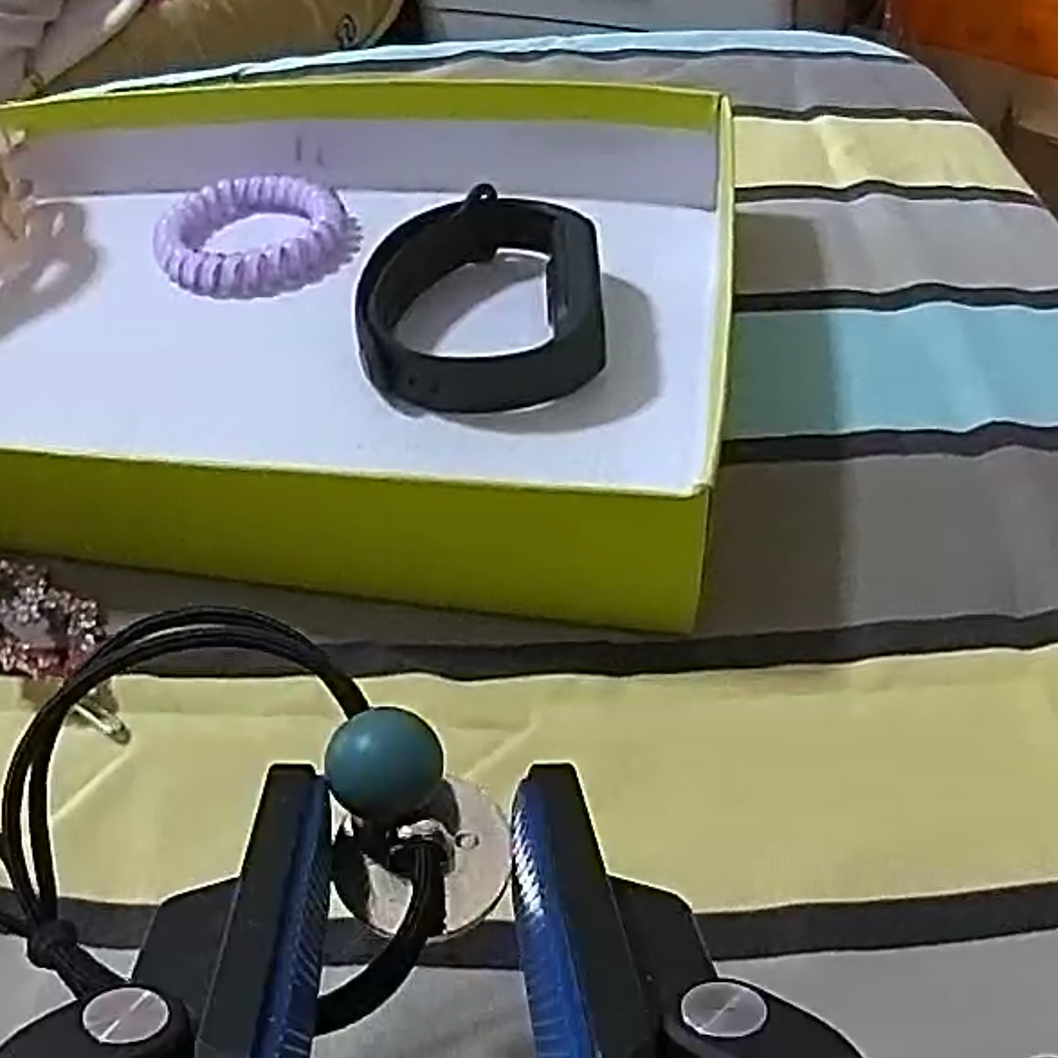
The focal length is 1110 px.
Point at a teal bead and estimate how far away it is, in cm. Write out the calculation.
Location: (383, 757)
Opposite edges: (343, 723), (424, 805)
Size in the image = sqrt((424 - 343)**2 + (805 - 723)**2) = 115 px
Physical size ~ 1.2 cm
Depth = focal length * physical size / size in the image = 1110 * 1.2 / 115 = 11.6 cm
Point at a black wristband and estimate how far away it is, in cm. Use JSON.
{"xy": [453, 237], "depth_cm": 25.7}
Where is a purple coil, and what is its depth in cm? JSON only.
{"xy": [222, 204], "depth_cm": 29.8}
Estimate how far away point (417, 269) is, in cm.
25.4
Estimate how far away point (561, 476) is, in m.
0.214
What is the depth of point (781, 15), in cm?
86.3
